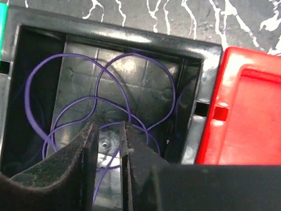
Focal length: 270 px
Calculate the distance from the spot at 135,181 to the black bin near 106,36. [inches] Round it. Leave out the unit.

4

The black bin near 106,36 — depth? [inches] Round it. Leave out the unit.

6

Work out how far the spot at 35,179 is from the camera's viewpoint. [inches] Round it. Leave out the unit.

3

How far off is the spot at 231,2 from whoever took this picture? [inches] Round it. Leave out the unit.

8

depth of the spot at 135,181
[inches] Round it. Leave out the unit.

3

